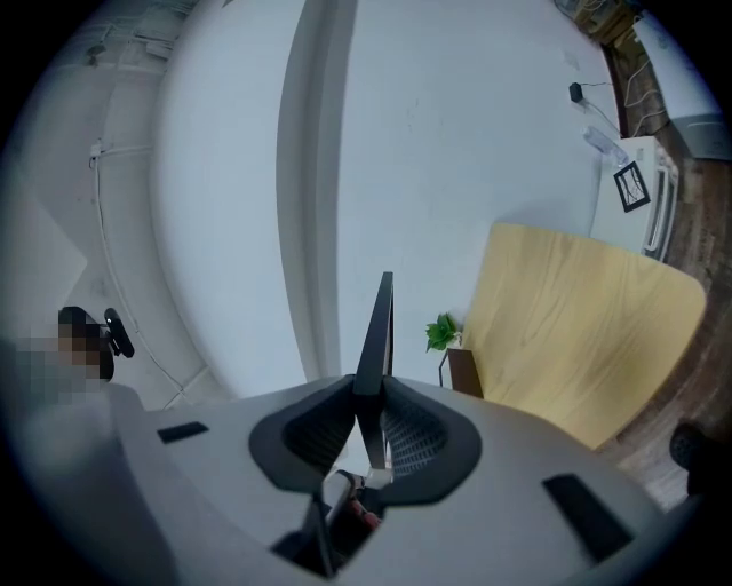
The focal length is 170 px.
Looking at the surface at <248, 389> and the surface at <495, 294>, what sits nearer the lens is the surface at <495, 294>.
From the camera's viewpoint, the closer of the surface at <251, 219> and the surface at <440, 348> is the surface at <251, 219>.
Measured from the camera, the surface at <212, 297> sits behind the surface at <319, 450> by 0.86 meters.
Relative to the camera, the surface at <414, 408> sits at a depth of 0.07 meters.
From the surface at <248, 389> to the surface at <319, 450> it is 2.07 meters.
